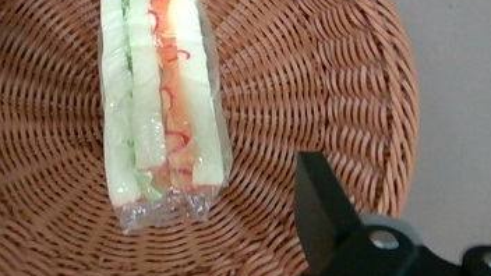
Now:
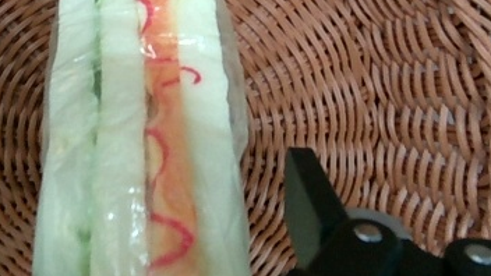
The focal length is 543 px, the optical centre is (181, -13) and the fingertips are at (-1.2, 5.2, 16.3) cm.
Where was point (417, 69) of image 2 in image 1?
[344, 42]
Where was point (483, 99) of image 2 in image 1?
[383, 58]
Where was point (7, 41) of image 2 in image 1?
[65, 47]
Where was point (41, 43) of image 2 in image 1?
[87, 47]
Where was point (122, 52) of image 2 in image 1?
[142, 44]
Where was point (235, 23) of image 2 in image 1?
[216, 21]
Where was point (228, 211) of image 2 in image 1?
[208, 123]
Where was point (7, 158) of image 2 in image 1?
[71, 127]
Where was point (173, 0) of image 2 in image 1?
[171, 11]
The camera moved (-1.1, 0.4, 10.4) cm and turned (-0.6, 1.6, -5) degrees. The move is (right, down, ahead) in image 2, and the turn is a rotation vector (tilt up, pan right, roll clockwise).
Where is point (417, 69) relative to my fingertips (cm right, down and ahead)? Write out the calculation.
Same point in image 1: (344, 42)
Lens distortion: small
Without the rotation = (344, 42) rotated by (0.6, -1.6, 5) degrees = (322, 49)
Disparity in x = 322 − 417 = -95 px
Pixels from centre = 322 − 181 = 141 px
Depth = (focal length × move right − pixels from centre × move ahead) / disparity = (543 × (-1.1) − 141 × 10.4) / (-95) = (-597.3 − 1466.4) / (-95) = -2063.7 / (-95) = 21.7 cm
Right of the camera = (x − centre x) × depth / focal length = (417 − 181) × 21.7 / 543 = 9.4 cm
Down from the camera = (y − centre y) × depth / focal length = (69 − (-13)) × 21.7 / 543 = 3.3 cm
Offset = (right, down, depth) − fingertips = (9.4, 3.3, 21.7) − (-1.2, 5.2, 16.3) = (10.6, -1.9, 5.4) cm
Would the fingertips close on that exact spot? no
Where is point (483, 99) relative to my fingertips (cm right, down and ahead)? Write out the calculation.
Same point in image 1: (383, 58)
Lens distortion: small
Without the rotation = (383, 58) rotated by (0.6, -1.6, 5) degrees = (359, 68)
Disparity in x = 359 − 483 = -124 px
Pixels from centre = 359 − 181 = 178 px
Depth = (focal length × move right − pixels from centre × move ahead) / disparity = (543 × (-1.1) − 178 × 10.4) / (-124) = (-597.3 − 1851.2) / (-124) = -2448.5 / (-124) = 19.7 cm
Right of the camera = (x − centre x) × depth / focal length = (483 − 181) × 19.7 / 543 = 11.0 cm
Down from the camera = (y − centre y) × depth / focal length = (99 − (-13)) × 19.7 / 543 = 4.1 cm
Offset = (right, down, depth) − fingertips = (11.0, 4.1, 19.7) − (-1.2, 5.2, 16.3) = (12.2, -1.1, 3.4) cm
Would the fingertips close on that exact spot? no
